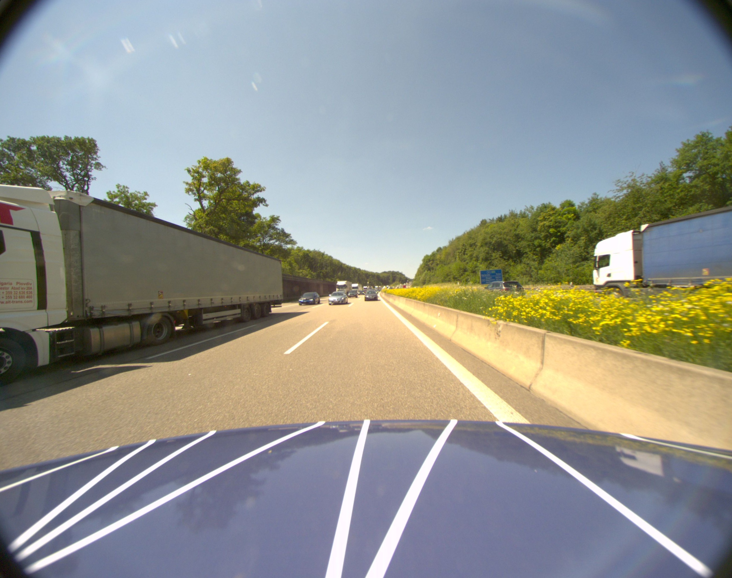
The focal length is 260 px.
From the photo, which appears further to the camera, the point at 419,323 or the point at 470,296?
the point at 419,323

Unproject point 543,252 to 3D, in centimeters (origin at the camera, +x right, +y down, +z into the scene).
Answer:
(3765, -843, 5507)

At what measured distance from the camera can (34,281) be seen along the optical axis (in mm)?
5198

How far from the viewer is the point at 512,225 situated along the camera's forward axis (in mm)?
68797

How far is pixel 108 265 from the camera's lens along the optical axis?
661 cm

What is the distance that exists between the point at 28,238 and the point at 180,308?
13.9 ft

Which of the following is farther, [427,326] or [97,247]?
[427,326]

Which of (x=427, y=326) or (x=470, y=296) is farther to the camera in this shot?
(x=427, y=326)

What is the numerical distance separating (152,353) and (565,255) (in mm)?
52335

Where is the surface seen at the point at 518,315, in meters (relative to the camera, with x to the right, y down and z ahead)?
(2.77, 0.44, 4.71)

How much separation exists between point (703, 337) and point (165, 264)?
37.2 ft

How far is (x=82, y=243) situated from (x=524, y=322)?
9.70 m

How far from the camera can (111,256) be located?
6683 mm

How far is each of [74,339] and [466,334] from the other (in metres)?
9.14

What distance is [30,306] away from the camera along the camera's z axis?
512 cm

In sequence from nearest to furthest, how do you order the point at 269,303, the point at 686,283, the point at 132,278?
the point at 132,278 < the point at 686,283 < the point at 269,303

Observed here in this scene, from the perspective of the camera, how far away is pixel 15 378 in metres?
4.90

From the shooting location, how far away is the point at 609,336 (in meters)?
3.05

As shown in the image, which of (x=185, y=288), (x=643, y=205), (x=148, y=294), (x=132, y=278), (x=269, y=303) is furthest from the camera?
(x=643, y=205)

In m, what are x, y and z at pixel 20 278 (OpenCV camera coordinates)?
(-6.75, -0.25, 4.99)

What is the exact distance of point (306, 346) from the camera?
25.5ft

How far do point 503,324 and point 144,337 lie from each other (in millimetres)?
9560

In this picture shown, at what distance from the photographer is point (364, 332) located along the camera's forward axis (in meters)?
9.85
